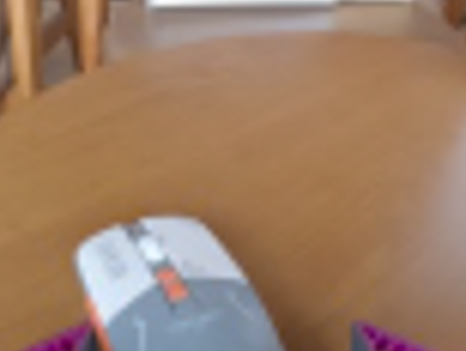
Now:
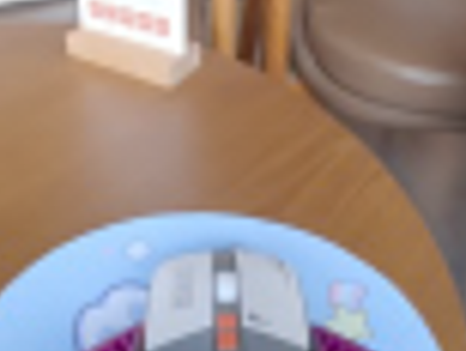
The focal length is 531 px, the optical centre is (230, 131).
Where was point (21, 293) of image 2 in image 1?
out of view
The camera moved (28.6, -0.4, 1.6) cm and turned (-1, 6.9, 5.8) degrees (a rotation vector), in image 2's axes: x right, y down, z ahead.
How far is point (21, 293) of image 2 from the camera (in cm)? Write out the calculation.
Match in image 1: out of view, so can't triangulate
Estimated depth ≈ 22.0 cm
